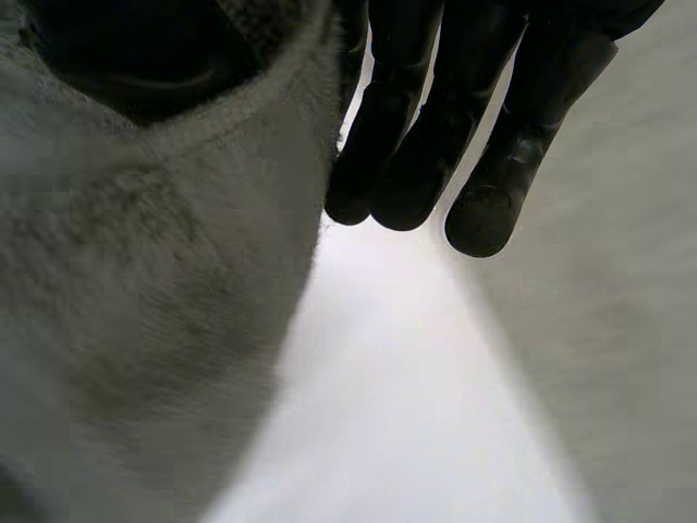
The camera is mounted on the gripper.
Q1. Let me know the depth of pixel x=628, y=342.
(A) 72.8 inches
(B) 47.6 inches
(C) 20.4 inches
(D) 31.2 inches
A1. (C)

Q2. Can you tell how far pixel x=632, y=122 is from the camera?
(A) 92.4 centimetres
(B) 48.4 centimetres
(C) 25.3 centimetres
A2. (B)

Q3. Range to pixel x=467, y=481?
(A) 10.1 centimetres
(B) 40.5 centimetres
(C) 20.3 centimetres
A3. (B)

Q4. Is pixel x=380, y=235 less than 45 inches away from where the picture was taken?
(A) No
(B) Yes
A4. (B)

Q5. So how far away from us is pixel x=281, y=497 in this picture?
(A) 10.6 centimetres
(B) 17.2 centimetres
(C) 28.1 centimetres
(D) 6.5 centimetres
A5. (C)

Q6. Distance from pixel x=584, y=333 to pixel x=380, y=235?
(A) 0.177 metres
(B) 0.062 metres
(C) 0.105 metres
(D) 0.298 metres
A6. (D)

